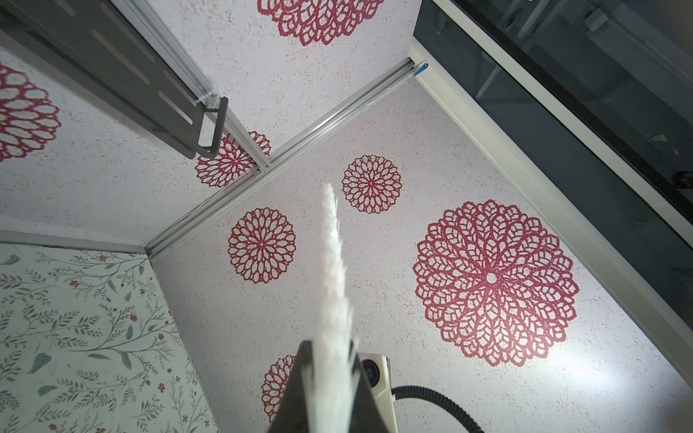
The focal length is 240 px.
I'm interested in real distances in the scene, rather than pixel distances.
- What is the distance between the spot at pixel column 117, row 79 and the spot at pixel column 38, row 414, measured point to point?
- They're about 431 millimeters apart.
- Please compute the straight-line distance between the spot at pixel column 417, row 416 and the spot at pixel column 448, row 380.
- I get 105 millimeters.
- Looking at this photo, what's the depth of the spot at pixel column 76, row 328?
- Estimated at 427 millimeters.
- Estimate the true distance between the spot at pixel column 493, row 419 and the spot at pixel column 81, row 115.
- Looks like 950 millimeters.
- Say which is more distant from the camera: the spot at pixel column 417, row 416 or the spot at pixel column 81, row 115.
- The spot at pixel column 417, row 416, it's more distant.
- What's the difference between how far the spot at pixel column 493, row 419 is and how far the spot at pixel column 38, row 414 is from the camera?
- 207 millimeters farther.
